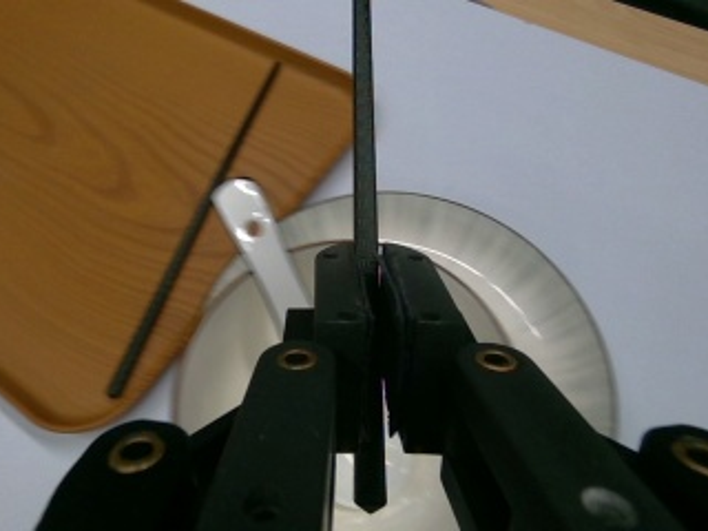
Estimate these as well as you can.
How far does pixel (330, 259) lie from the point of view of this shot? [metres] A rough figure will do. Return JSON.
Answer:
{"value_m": 0.10}
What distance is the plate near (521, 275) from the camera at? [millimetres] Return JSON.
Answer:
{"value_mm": 235}
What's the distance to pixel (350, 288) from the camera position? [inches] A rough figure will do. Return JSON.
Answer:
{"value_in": 3}
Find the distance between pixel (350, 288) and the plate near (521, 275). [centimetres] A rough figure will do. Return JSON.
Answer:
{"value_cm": 17}
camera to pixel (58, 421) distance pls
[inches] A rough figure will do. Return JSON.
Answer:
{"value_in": 8}
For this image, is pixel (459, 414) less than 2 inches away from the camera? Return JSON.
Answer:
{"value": false}
